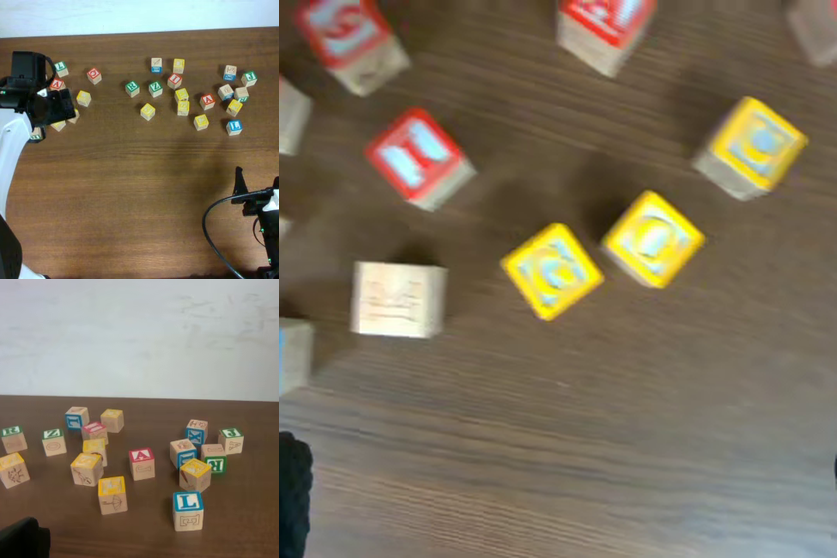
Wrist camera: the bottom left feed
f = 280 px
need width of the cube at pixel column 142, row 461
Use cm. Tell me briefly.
About 3.1 centimeters.
